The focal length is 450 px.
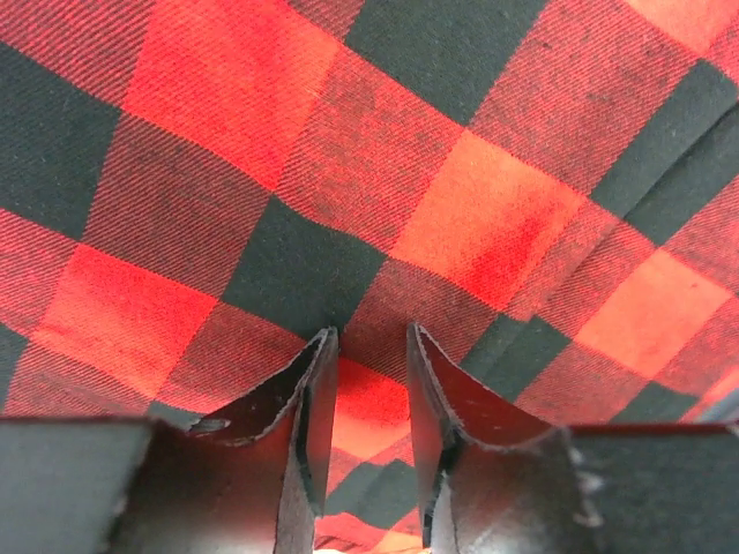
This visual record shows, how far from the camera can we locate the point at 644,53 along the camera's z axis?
0.367 feet

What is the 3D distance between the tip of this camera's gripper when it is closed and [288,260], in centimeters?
3.9

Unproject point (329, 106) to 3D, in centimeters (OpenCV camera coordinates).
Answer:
(-1.1, -4.2, 11.1)

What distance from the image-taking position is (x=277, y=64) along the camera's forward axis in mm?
104

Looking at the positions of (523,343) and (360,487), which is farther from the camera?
(360,487)

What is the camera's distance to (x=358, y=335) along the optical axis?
14.7cm

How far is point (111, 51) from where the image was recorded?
99 millimetres

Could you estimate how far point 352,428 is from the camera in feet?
0.552

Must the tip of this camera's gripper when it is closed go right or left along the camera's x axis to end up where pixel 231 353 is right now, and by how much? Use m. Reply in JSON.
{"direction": "left", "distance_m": 0.045}

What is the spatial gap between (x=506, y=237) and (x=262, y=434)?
0.097 metres

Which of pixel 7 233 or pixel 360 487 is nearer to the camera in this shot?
pixel 7 233

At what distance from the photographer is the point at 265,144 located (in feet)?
0.371

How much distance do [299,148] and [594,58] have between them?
77mm

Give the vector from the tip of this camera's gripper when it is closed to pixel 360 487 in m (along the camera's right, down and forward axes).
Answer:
(-0.005, 0.069, 0.039)

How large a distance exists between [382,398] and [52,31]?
0.449ft

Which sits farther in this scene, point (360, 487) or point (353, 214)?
point (360, 487)

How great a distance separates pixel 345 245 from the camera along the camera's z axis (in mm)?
130

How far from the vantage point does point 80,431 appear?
0.034m

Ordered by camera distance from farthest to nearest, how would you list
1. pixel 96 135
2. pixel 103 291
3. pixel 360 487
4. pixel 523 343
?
pixel 360 487, pixel 523 343, pixel 103 291, pixel 96 135

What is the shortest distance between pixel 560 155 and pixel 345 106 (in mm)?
60

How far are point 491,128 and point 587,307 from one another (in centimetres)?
7.3

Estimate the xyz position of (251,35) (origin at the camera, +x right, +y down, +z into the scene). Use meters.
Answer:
(-0.028, -0.055, 0.101)

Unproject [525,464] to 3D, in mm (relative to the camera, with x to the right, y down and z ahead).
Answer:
(13, 16, 38)

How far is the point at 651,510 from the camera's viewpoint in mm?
30

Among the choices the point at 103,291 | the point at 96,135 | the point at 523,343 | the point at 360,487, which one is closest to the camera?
the point at 96,135

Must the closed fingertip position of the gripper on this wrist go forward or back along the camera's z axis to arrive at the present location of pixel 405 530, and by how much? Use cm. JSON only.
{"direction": "forward", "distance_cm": 5.9}

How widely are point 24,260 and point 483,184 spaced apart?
12.6 centimetres
